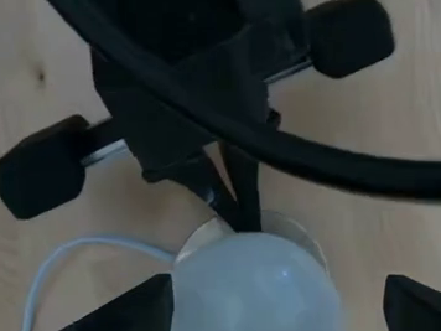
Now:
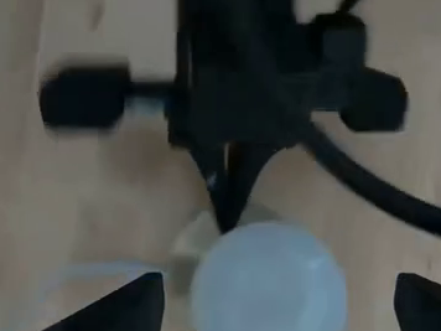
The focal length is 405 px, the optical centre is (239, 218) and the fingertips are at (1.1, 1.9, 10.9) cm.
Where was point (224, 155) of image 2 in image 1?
[215, 162]
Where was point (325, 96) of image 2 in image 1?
[267, 56]
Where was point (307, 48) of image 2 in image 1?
[224, 9]
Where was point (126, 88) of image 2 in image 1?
[81, 147]
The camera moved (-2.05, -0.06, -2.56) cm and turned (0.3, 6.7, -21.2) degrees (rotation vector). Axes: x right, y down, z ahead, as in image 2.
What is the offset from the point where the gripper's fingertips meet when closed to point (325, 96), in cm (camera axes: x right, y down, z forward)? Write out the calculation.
Same point in image 1: (267, 56)
Lens distortion: small
With the camera's turn undone = (267, 56) rotated by (-0.3, -6.7, 21.2) degrees = (276, 72)
Shift in x = 276 - 325 = -49 px
Pixels from centre = 276 - 239 = 37 px
Depth = (focal length × move right - pixels from centre × move ahead) / shift = (405 × (-2.05) - 37 × (-2.56)) / (-49) = (-830.25 - (-94.72)) / (-49) = -735.53 / (-49) = 15.0 cm
Right of the camera = (x - centre x) × depth / focal length = (325 - 239) × 15.0 / 405 = 3.2 cm
Down from the camera = (y - centre y) × depth / focal length = (96 - 218) × 15.0 / 405 = -4.5 cm
Offset = (right, down, depth) - fingertips = (3.2, -4.5, 15.0) - (1.1, 1.9, 10.9) = (2.1, -6.4, 4.1) cm
If I closed now, would that point be between the fingertips? no
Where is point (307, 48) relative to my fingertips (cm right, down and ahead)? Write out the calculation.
Same point in image 1: (224, 9)
Lens distortion: small
With the camera's turn undone = (224, 9) rotated by (-0.3, -6.7, 21.2) degrees = (254, 12)
Shift in x = 254 - 307 = -53 px
Pixels from centre = 254 - 239 = 15 px
Depth = (focal length × move right - pixels from centre × move ahead) / shift = (405 × (-2.05) - 15 × (-2.56)) / (-53) = (-830.25 - (-38.4)) / (-53) = -791.85 / (-53) = 14.9 cm
Right of the camera = (x - centre x) × depth / focal length = (307 - 239) × 14.9 / 405 = 2.5 cm
Down from the camera = (y - centre y) × depth / focal length = (48 - 218) × 14.9 / 405 = -6.3 cm
Offset = (right, down, depth) - fingertips = (2.5, -6.3, 14.9) - (1.1, 1.9, 10.9) = (1.4, -8.2, 4.0) cm
If I closed now, would that point be between the fingertips? no
